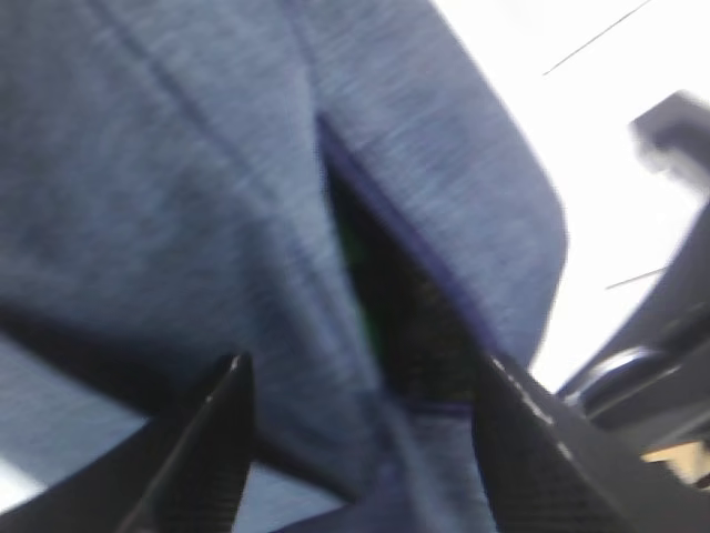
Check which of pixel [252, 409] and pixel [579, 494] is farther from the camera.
Pixel [252, 409].
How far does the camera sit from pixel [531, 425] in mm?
82mm.
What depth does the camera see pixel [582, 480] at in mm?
70mm.
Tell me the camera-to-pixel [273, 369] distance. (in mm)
111mm.
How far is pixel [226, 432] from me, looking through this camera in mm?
87mm.
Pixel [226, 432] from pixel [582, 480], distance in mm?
52mm.
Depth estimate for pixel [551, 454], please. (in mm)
75mm.
